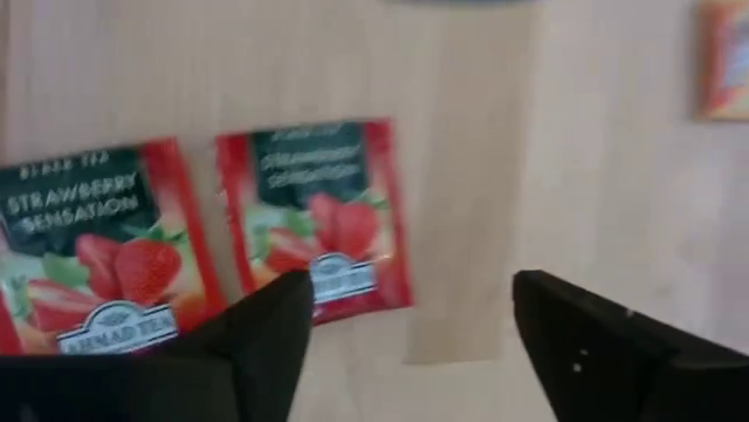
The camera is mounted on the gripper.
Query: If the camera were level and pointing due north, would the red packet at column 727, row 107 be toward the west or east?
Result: east
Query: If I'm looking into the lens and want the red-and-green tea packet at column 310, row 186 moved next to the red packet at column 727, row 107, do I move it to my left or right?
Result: left
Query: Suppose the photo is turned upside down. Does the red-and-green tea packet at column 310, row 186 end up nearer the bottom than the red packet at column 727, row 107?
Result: no
